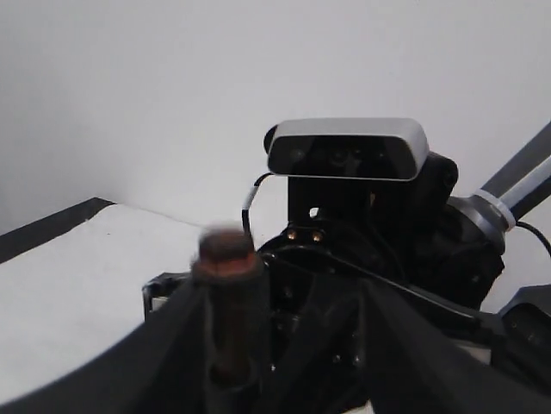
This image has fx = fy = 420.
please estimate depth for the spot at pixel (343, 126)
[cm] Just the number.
19.6

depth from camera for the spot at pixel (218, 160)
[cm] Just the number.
76.3

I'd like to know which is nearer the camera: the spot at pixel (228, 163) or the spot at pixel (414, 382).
spot at pixel (414, 382)

